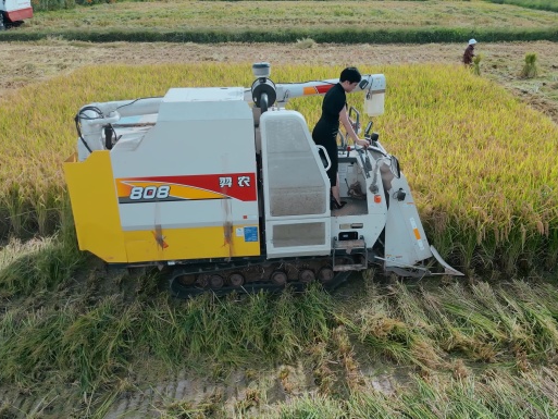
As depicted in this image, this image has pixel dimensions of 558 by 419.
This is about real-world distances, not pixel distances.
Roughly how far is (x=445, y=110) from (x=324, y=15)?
63.5 ft

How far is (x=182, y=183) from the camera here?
4831mm

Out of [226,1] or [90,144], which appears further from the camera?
[226,1]

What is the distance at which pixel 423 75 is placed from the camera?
1282 centimetres

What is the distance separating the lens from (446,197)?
232 inches

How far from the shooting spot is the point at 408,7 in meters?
31.9

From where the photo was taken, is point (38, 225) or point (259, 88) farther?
point (38, 225)

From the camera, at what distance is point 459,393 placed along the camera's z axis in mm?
4008

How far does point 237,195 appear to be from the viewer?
16.0 feet

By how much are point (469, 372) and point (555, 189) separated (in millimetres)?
2841

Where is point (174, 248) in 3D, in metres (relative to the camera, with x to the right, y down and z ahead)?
(-1.03, 0.39, 5.06)

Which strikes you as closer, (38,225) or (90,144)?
(90,144)

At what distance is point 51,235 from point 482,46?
64.1 ft

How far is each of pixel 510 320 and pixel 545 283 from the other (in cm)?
99

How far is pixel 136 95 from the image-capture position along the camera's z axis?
10989 mm

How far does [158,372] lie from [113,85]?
9395mm

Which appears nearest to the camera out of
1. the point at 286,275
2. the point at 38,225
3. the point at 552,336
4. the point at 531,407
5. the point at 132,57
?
the point at 531,407

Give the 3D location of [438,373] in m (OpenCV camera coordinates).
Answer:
(1.41, 1.45, 4.40)

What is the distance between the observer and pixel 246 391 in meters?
4.32

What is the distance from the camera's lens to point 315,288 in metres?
5.45

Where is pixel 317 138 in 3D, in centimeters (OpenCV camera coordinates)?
(40, -74, 531)

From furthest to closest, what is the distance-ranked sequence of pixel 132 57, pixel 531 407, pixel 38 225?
1. pixel 132 57
2. pixel 38 225
3. pixel 531 407

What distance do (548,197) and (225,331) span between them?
13.2ft
